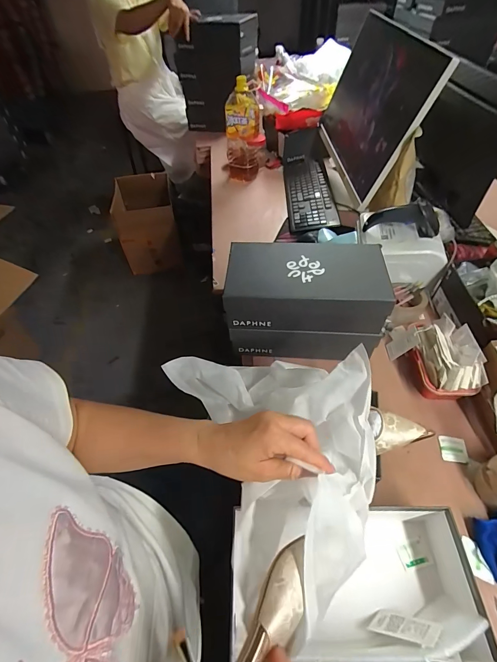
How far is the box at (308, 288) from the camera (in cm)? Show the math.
Edge pixels: (224, 286), (393, 293)
Physical span ≈ 33.6 cm
Apparent span = √((393 - 224)² + (293 - 286)²) = 169 px
Focal length ≈ 330 px
Depth = focal length × physical span / apparent span = 330 × 33.6 / 169 = 65.6 cm
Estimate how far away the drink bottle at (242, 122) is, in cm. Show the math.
Edge pixels: (243, 75), (246, 181)
Physical span ≈ 37.3 cm
Apparent span = √((246 - 243)² + (181 - 75)²) = 106 px
Depth = focal length × physical span / apparent span = 330 × 37.3 / 106 = 116.1 cm
